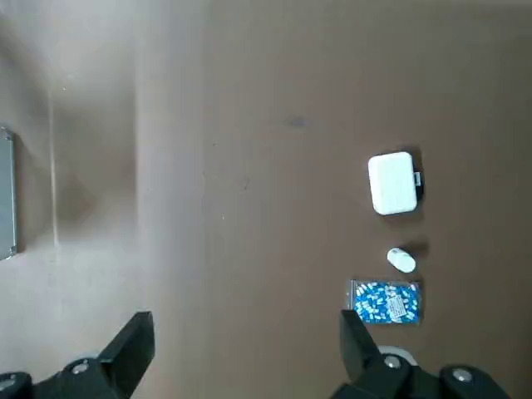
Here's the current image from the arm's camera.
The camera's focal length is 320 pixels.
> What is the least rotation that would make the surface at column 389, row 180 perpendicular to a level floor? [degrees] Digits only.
88
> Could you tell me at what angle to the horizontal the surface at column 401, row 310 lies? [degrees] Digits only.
2
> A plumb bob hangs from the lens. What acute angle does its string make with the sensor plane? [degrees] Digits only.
85
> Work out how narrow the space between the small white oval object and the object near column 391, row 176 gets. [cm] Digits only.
7
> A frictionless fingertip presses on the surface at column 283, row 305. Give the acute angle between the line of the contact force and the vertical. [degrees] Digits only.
0
